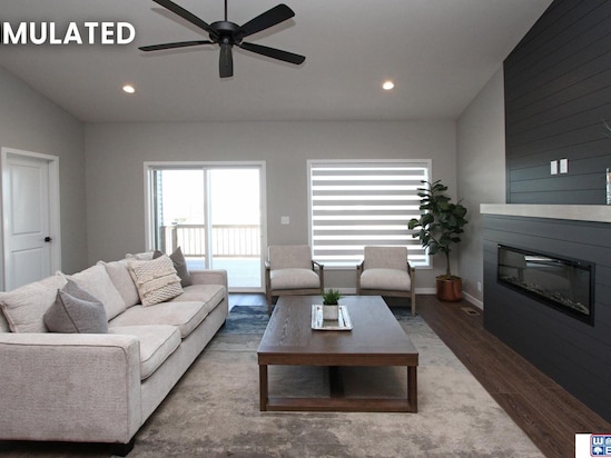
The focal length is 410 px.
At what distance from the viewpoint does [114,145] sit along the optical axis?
250 inches

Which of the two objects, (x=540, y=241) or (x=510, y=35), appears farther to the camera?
(x=510, y=35)

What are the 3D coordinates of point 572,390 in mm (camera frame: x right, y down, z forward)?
(1885, 1143, 2885)

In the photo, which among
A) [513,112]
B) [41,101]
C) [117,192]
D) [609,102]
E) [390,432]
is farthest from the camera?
[117,192]

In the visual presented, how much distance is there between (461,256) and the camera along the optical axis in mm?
6007

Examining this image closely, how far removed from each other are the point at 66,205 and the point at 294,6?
4279 mm

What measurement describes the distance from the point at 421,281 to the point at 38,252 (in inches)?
210

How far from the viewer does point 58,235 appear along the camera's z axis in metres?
5.70

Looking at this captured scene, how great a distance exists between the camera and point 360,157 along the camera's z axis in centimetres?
621

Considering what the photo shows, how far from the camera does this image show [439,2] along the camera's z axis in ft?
11.9

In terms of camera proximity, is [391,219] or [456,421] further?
[391,219]

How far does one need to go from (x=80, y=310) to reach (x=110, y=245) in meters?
4.29

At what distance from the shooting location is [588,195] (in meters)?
3.27

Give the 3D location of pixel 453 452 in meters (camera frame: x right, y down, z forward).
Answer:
(0.79, 1.20, 2.19)

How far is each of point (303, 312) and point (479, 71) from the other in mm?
3497

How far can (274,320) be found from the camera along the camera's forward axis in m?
3.36

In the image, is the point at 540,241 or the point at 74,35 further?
the point at 74,35

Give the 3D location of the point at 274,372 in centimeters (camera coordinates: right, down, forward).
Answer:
(-25, 114, 327)

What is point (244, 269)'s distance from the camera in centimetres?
661

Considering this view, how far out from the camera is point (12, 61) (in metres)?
4.61

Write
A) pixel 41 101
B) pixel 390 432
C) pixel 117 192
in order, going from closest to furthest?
pixel 390 432 < pixel 41 101 < pixel 117 192

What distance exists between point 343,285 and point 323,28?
3.63 metres

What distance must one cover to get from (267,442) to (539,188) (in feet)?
11.0
